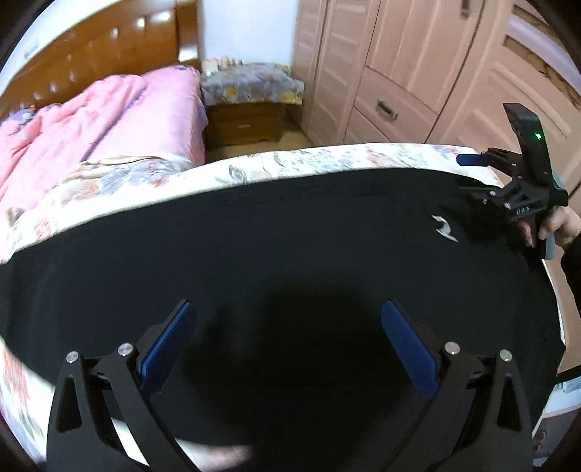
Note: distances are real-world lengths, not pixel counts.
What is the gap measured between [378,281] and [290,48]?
150.8 cm

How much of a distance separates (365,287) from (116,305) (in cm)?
22.1

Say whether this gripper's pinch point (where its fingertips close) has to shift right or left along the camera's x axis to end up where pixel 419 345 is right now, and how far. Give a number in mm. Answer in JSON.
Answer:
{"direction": "right", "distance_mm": 51}

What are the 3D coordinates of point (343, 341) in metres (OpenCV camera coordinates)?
(0.040, 0.076, 0.152)

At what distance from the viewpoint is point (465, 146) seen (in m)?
0.411

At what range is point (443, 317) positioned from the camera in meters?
0.162

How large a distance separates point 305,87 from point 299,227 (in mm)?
1249

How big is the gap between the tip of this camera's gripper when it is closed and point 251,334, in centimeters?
5.0

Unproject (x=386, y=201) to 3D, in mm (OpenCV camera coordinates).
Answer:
(109, -44, 233)

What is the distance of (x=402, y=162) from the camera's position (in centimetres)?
28.5

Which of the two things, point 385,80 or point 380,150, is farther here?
point 385,80

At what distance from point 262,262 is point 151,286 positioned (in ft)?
0.327

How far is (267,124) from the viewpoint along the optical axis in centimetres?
118.8

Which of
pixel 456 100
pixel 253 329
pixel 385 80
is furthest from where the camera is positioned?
pixel 385 80

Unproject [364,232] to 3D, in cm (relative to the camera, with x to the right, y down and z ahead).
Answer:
(7.2, -0.8, 20.9)

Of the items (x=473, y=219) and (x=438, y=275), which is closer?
(x=438, y=275)

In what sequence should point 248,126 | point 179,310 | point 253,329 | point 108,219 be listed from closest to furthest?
point 179,310 → point 253,329 → point 108,219 → point 248,126

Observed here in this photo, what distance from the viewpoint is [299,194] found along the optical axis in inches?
8.77

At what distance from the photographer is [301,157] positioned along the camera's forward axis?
0.262 metres

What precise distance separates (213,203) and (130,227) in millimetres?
94

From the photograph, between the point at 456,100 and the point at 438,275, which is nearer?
the point at 438,275

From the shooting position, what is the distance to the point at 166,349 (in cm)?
7.4

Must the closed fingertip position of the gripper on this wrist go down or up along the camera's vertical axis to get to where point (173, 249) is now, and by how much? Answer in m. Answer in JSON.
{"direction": "up", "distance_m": 0.027}

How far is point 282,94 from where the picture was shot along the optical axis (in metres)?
0.994

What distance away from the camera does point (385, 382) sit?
13.4 centimetres

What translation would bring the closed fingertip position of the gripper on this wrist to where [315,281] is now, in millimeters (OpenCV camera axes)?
(21, -1, 48)

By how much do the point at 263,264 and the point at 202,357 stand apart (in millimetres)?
90
